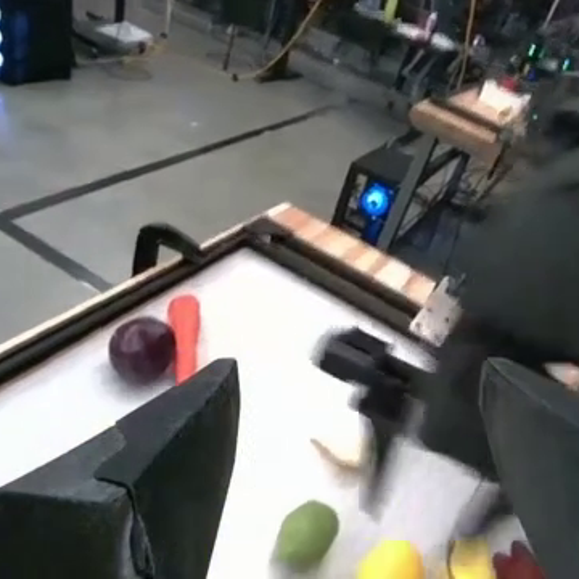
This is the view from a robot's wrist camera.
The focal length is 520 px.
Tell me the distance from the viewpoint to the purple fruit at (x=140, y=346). roughly 51.8 cm
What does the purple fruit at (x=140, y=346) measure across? roughly 6.3 cm
